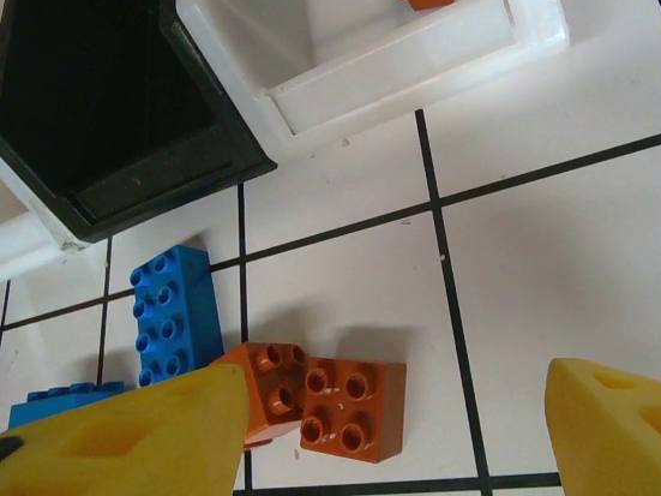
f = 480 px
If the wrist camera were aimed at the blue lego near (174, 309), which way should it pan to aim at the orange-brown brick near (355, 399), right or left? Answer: right
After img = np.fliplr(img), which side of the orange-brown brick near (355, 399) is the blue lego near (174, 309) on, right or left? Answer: right
